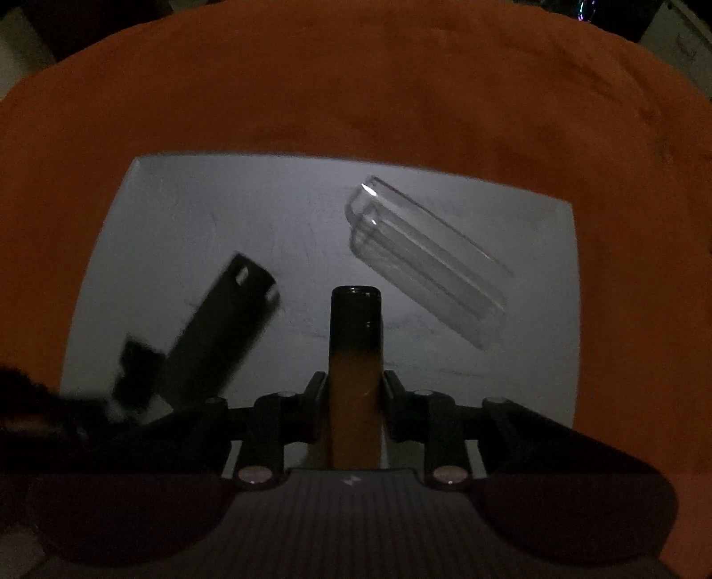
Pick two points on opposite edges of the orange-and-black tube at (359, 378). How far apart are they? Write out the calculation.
Actual size ≈ 2.1 cm
Edges: (328, 378), (382, 378)
Apparent size = 382 − 328 = 54 px
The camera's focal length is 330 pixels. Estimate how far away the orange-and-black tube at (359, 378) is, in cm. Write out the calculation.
Depth = focal length × actual size ÷ apparent size = 330 × 2.1 ÷ 54 = 12.8 cm
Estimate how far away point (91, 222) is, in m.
0.24
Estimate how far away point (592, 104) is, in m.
0.25
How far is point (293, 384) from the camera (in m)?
0.17
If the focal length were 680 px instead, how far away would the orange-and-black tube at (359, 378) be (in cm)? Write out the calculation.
Depth = focal length × actual size ÷ apparent size = 680 × 2.1 ÷ 54 = 26.4 cm
